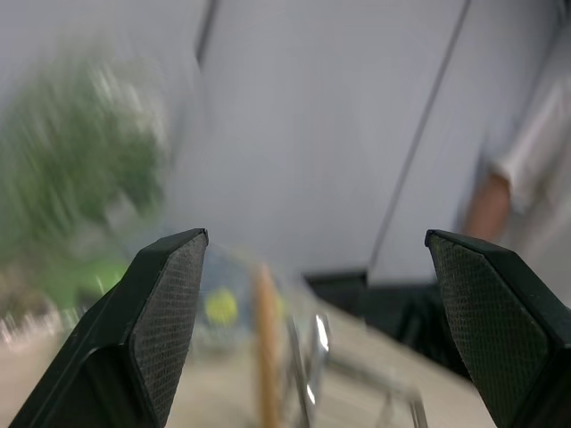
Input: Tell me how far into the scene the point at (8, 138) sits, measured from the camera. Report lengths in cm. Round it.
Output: 25
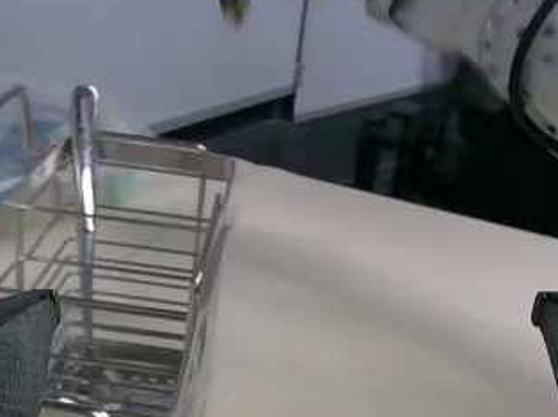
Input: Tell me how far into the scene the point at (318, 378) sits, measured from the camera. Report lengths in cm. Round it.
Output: 42
